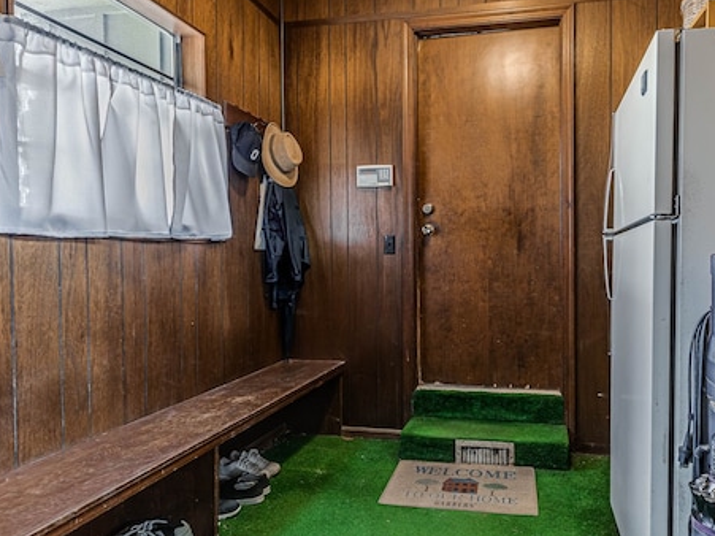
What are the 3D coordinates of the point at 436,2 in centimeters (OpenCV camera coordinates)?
(45, -150, 313)

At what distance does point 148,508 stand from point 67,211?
1140 millimetres

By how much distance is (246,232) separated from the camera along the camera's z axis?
9.85ft

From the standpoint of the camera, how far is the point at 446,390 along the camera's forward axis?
3.11 meters

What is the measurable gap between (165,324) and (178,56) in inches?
49.0

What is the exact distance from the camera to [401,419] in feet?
10.5

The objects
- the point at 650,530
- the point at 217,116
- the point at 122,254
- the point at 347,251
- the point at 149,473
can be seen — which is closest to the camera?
the point at 650,530

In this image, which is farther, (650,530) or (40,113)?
(40,113)

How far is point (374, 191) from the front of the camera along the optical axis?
10.7 ft

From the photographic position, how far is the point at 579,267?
2907 mm

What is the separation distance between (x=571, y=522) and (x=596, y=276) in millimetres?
1306

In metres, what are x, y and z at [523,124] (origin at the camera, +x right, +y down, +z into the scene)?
(0.94, -0.81, 3.07)

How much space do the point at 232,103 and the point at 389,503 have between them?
206 cm

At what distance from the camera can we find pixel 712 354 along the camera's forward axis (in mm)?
1214

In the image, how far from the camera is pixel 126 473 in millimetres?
1653

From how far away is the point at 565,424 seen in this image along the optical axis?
290 cm

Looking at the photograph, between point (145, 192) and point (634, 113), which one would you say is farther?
point (145, 192)

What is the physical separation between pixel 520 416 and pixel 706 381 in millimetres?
1822

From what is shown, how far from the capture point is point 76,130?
1.88 meters

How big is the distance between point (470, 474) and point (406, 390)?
27.0 inches

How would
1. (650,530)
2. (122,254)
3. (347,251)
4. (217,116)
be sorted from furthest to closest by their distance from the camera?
1. (347,251)
2. (217,116)
3. (122,254)
4. (650,530)

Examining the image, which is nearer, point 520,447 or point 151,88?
point 151,88

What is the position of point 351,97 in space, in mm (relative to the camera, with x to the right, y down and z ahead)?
(-29, -999, 3286)
